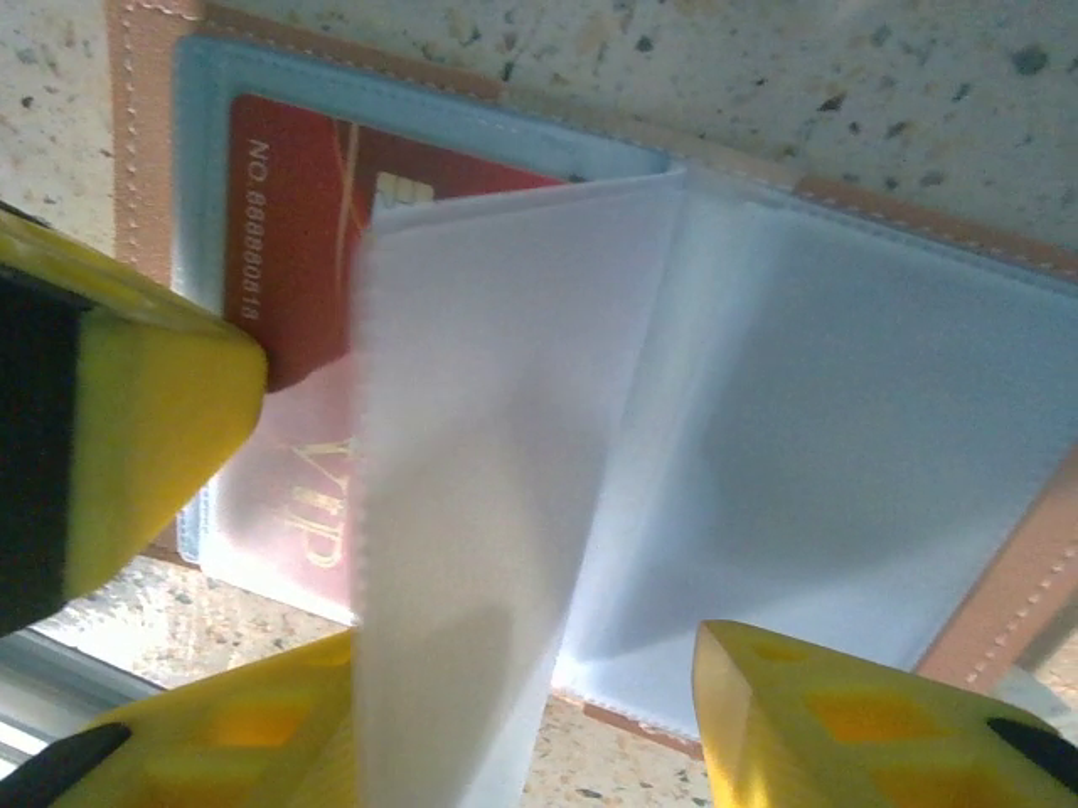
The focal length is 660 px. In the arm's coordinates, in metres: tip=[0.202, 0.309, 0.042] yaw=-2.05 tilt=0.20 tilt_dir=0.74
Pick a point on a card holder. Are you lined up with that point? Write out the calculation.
Card holder: at (144, 137)
Where the gripper would land: (574, 562)
Gap right in the image ≈ -0.072 m
Gap up in the image ≈ 0.070 m
Image right, in the arm's axes = (cos(yaw), sin(yaw)) = (cos(-2.05), sin(-2.05)) = (-0.461, -0.887)
Image up, in the arm's axes = (-sin(yaw), cos(yaw)) = (0.887, -0.461)
Move = gap right · image right + gap up · image up = -0.072 · (-0.461, -0.887) + 0.070 · (0.887, -0.461) = (0.095, 0.032) m
Goal = tip + move = (0.202, 0.309) + (0.095, 0.032) = (0.297, 0.341) m
Length of the move = √(0.095² + 0.032²) = 0.100 m
Lined up (within 0.02 m)? 0.100 ≥ 0.02, so no
